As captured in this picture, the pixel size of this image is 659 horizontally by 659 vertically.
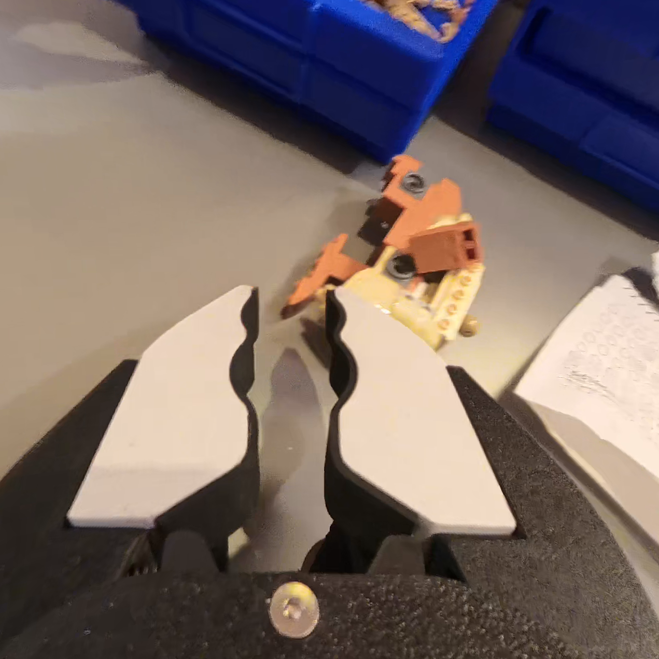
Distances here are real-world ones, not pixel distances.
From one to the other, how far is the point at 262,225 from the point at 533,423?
162mm

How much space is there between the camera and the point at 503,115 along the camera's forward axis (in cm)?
27.8

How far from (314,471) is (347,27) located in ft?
0.629

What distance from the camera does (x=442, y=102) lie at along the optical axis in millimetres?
292

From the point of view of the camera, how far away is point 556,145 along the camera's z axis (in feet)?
0.910

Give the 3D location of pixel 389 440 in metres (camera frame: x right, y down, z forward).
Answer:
(0.010, 0.020, 0.079)

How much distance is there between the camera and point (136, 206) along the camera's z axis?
20.3 centimetres

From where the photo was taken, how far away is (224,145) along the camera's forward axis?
0.234 meters

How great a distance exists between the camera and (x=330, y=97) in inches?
8.37

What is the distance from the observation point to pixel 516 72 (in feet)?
0.801

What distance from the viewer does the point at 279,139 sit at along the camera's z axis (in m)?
0.245

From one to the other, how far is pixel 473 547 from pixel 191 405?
0.054m

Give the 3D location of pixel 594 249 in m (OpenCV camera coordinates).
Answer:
(0.154, -0.048, 0.261)

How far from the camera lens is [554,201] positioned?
0.272 meters

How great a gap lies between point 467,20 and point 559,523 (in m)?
0.181

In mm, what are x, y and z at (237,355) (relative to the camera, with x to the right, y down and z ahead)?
(-22, 6, 96)
